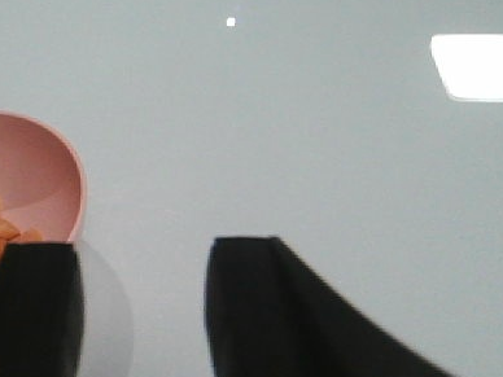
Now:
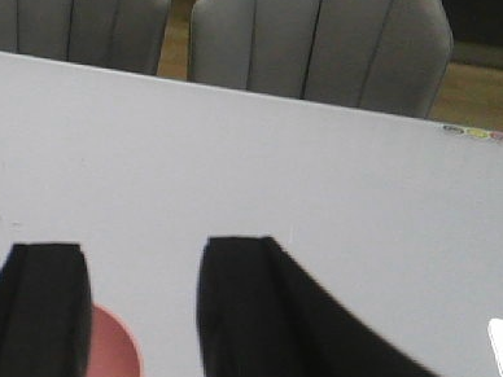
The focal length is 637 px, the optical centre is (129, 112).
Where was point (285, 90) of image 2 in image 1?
out of view
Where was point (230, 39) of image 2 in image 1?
out of view
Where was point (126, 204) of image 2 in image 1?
out of view
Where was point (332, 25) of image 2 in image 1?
out of view
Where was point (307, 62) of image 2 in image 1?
out of view
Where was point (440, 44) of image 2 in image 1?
out of view
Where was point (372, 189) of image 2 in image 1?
out of view
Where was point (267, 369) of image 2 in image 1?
on the gripper
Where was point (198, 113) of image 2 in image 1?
out of view
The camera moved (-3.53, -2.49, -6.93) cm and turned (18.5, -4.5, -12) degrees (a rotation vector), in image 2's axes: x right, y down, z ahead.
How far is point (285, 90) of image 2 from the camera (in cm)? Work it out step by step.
Match in image 1: out of view, so can't triangulate
Depth by eye ≈ 134.0 cm
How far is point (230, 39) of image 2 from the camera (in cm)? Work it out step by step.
Match in image 1: out of view, so can't triangulate
Depth by eye ≈ 128.0 cm
